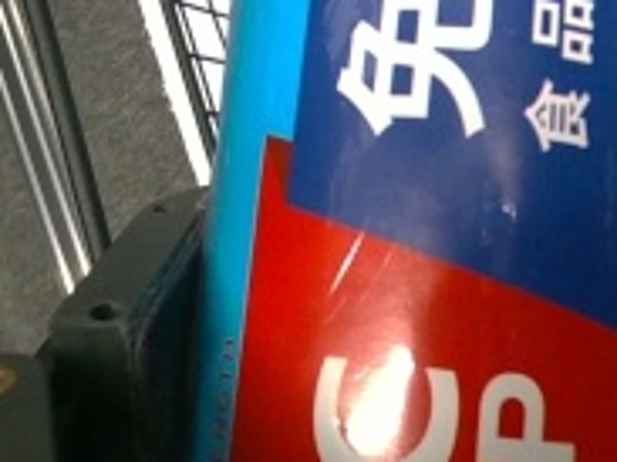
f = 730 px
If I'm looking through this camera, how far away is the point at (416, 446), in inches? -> It's 2.4 inches away.
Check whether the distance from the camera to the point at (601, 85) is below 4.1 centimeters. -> no
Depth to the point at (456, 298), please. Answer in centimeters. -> It's about 6.1 centimeters away.
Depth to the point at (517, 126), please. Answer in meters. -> 0.062 meters or so.
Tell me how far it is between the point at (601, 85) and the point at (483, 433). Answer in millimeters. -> 32 millimeters or so.
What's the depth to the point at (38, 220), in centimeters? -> Around 114.6 centimeters.
